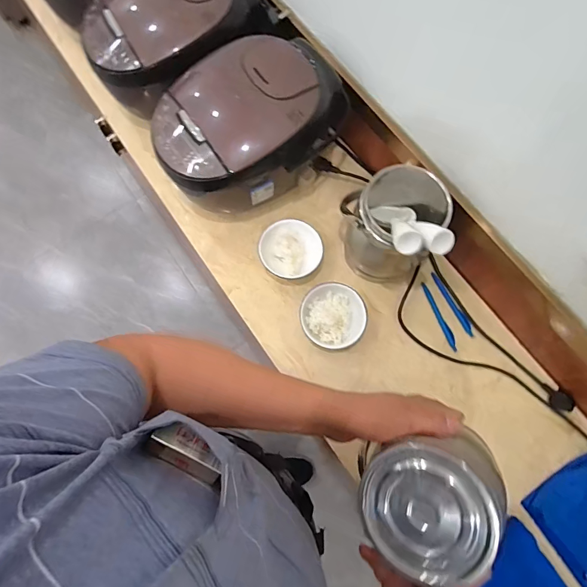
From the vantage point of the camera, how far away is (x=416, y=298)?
71.7 cm

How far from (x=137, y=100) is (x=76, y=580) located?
81.9cm

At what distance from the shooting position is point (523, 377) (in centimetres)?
68.0

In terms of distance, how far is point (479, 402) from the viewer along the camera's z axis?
2.181ft

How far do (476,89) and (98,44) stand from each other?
0.64 metres

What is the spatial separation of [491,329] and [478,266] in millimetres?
115

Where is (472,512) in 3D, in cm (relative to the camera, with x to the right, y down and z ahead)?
(16.9, 20.8, 36.4)

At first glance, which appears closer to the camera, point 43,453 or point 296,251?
point 43,453

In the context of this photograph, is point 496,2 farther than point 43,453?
Yes

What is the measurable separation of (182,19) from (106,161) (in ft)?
3.01

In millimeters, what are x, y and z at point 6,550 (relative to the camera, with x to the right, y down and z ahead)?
(-117, 105, 150)

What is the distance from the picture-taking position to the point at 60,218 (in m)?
1.52

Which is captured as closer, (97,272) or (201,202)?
(201,202)

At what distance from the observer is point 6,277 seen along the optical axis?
1466 millimetres

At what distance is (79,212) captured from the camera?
1535 millimetres

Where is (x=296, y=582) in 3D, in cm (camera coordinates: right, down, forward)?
(0.2, 23.6, 30.8)

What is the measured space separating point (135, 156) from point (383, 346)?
25.33 inches

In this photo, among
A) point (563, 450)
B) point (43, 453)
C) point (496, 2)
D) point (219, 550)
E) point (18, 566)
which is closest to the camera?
point (18, 566)

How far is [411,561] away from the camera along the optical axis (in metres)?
0.37

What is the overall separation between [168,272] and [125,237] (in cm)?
23.7

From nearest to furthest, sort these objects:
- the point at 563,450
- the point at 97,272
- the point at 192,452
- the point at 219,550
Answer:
the point at 219,550 < the point at 192,452 < the point at 563,450 < the point at 97,272

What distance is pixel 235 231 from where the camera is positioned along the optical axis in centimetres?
74.2

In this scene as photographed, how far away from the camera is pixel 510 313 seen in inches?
27.03
